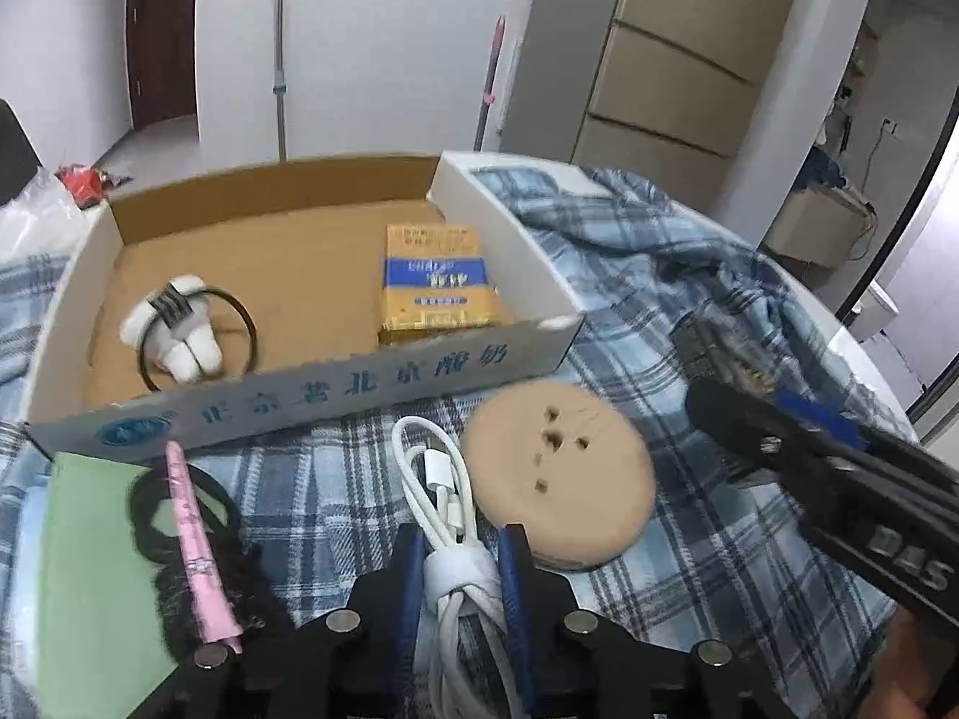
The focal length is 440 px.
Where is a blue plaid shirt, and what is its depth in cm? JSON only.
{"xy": [331, 484], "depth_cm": 15.6}
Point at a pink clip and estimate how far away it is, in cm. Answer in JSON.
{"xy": [195, 549], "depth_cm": 11.0}
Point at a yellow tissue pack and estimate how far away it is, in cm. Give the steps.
Location: (436, 283)
Endpoints: (382, 280), (488, 272)
Size in the image = √((488 - 382)² + (280 - 272)²) = 106 px
True size ≈ 5.4 cm
Distance = focal length · true size / size in the image = 440 · 5.4 / 106 = 22.4 cm
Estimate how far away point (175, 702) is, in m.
0.05
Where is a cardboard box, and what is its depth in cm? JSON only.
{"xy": [346, 391], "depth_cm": 16.1}
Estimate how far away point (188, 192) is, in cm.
21.5
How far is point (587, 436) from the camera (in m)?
0.17
